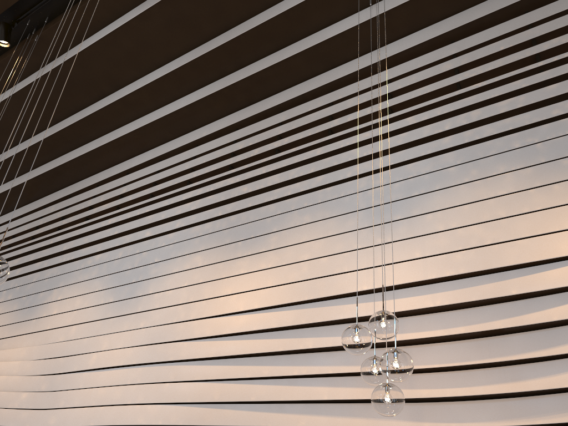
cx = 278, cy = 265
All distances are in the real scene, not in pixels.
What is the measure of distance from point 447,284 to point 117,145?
462cm

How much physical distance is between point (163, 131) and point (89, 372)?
2.93 meters

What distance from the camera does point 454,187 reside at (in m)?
3.54

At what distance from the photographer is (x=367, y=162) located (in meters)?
4.10

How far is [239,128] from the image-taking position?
18.1 feet

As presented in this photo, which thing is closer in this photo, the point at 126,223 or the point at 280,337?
the point at 280,337

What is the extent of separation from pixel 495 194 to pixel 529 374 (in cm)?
121

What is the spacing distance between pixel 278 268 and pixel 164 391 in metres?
1.45

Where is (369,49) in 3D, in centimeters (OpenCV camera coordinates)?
(88, -207, 468)

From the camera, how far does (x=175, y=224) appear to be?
16.8 feet

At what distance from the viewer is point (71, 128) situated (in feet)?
20.6

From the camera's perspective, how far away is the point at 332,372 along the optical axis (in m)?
3.60

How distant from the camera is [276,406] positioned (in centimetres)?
377

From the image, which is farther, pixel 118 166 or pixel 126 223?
pixel 118 166

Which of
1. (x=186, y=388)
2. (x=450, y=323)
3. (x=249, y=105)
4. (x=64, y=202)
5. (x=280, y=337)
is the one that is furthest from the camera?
(x=64, y=202)

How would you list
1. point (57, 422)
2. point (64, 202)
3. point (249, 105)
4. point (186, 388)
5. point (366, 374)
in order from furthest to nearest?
point (64, 202), point (249, 105), point (57, 422), point (186, 388), point (366, 374)

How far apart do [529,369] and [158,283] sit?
3322mm

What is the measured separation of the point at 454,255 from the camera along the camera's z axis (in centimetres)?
331

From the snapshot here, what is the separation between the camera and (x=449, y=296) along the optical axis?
326 cm

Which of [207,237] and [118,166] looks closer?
[207,237]

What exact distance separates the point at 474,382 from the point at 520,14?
307cm

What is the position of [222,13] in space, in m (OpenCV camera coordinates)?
(-0.55, -2.52, 4.86)

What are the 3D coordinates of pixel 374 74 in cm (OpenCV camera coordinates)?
(92, -184, 472)
